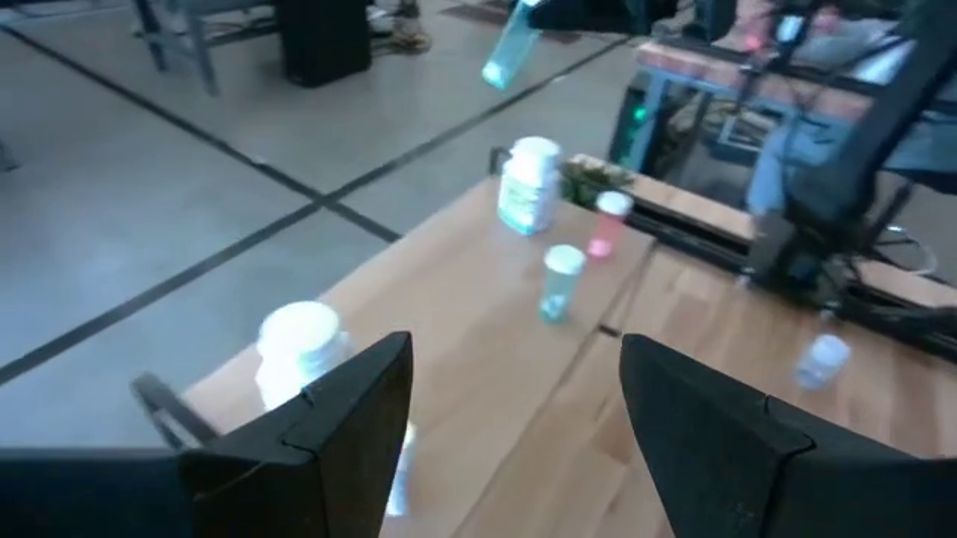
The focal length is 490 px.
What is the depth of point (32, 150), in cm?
221.1
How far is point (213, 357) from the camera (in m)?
1.455
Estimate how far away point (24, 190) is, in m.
1.981
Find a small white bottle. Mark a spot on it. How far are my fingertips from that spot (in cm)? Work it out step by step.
Where the fingertips would meet: pixel (526, 357), depth ≈ 11.0 cm
Small white bottle: pixel (826, 357), depth ≈ 51.3 cm
Ahead = object depth - fingertip depth = 51.3 - 11.0 = 40.3 cm
Right of the fingertips ≈ 35.9 cm
Down from the fingertips ≈ 7.2 cm
Straight-line distance = √(ahead² + right² + down²) = √(40.3² + 35.9² + 7.2²) = 54.4 cm
